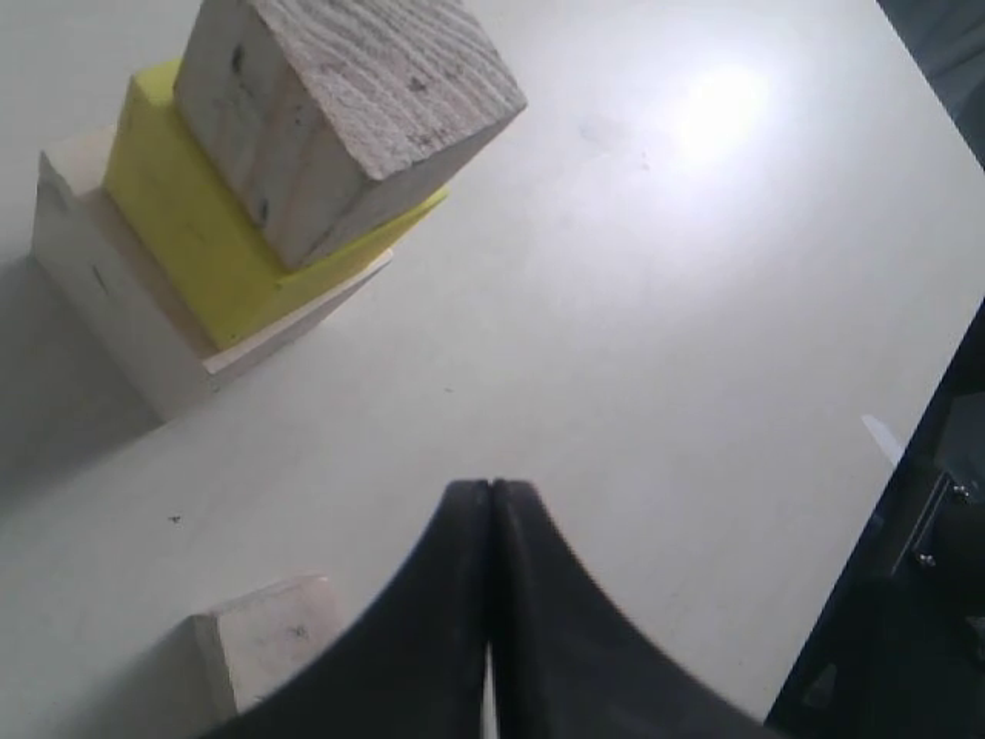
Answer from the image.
How far away along the pointing direction is the yellow cube at x=176, y=200 from the gripper fingertips? Reply in plain English.
Counting only the direction the gripper points, the yellow cube at x=176, y=200 is ahead of the jaw tips by 0.093 meters.

how far in front of the tool tip is the small wooden cube at x=333, y=111, along the approach
Reply in plain English.
Counting only the direction the gripper points, the small wooden cube at x=333, y=111 is ahead of the jaw tips by 0.048 meters.

Give me the in-plane correction for aiming the gripper at the yellow cube at x=176, y=200. Reply in plain English.
To center the yellow cube at x=176, y=200 on the tool axis, the gripper moves 0.081 meters left and 0.036 meters up.

Does the small wooden cube at x=333, y=111 lie on the left-hand or right-hand side of the gripper? Reply in plain English.
Horizontally, the small wooden cube at x=333, y=111 is offset from the gripper to the left.

What's the end-effector-frame vertical offset between the gripper's line and the small wooden cube at x=333, y=111? Reply in plain English.
The TCP, moving up or down in the tool frame to center on the small wooden cube at x=333, y=111, needs to go 0.061 meters up.

